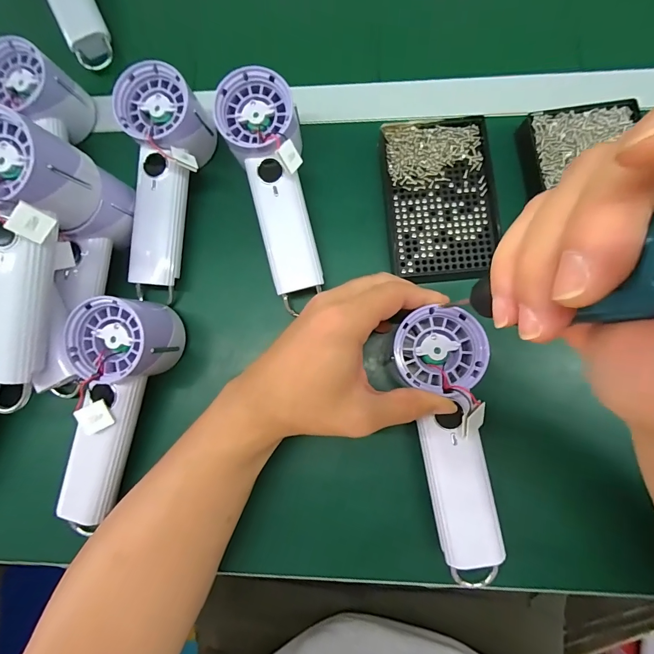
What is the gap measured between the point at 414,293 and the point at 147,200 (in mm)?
235

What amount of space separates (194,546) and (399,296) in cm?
20.7

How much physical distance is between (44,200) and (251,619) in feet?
1.533

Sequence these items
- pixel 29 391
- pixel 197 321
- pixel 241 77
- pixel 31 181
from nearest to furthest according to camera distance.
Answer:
1. pixel 31 181
2. pixel 29 391
3. pixel 241 77
4. pixel 197 321

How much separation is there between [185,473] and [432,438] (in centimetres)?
16.7

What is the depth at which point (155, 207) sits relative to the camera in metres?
0.299

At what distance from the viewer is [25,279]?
0.235m

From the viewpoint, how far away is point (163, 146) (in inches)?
11.10

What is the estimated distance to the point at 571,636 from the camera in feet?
1.846

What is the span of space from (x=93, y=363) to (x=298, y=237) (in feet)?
0.602

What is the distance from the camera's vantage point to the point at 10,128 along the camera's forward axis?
0.223 meters

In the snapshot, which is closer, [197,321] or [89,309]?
[89,309]

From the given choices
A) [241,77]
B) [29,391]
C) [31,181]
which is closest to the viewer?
[31,181]

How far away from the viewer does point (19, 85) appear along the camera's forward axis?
305mm

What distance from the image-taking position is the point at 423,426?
25.4 cm

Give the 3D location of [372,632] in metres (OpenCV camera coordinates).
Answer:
(0.044, 0.294, 0.341)

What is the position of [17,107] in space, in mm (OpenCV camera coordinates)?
(-255, -181, 292)

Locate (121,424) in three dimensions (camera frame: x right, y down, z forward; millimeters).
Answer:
(-159, 75, 274)

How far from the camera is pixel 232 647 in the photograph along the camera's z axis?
1.297 ft

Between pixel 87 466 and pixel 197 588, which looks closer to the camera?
pixel 197 588

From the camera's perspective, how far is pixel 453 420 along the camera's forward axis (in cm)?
24.3

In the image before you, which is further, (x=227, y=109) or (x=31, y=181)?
(x=227, y=109)

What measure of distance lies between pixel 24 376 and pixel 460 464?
0.305 metres
